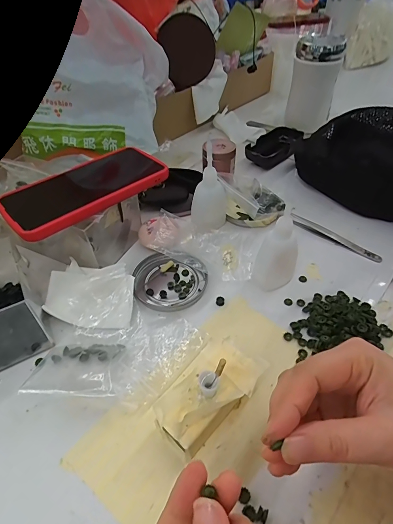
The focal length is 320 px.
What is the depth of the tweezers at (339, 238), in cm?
38.2
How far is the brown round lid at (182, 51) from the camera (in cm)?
56.1
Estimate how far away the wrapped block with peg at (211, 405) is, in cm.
24.0
